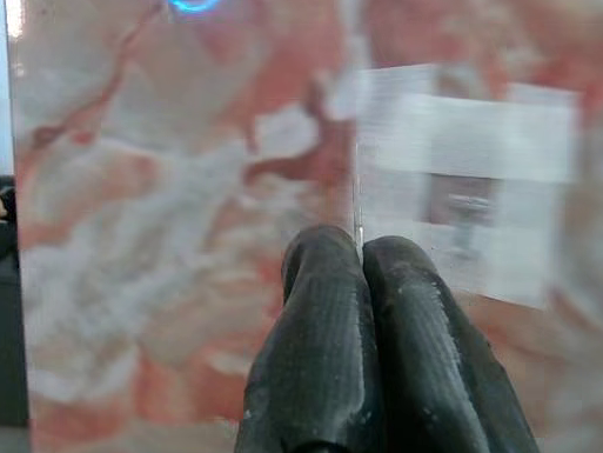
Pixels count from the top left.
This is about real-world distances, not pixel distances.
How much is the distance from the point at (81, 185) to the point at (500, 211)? 7 in
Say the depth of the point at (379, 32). 8 in
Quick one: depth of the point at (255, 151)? 8 in
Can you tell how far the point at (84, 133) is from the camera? 8 in
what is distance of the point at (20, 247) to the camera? 8 in
